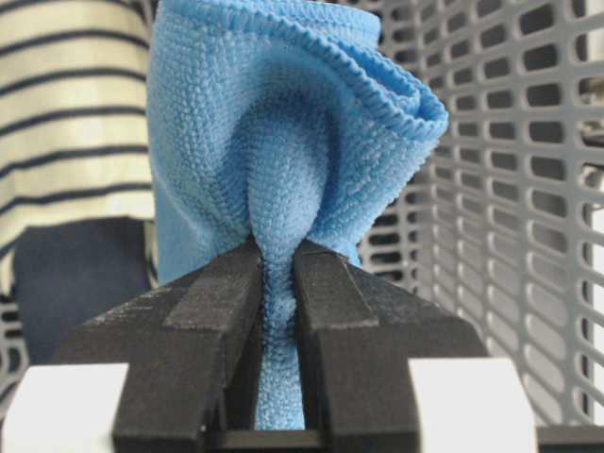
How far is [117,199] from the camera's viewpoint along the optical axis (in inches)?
12.92

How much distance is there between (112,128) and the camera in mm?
328

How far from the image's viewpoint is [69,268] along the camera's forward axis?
1.174 feet

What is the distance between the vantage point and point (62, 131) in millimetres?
321
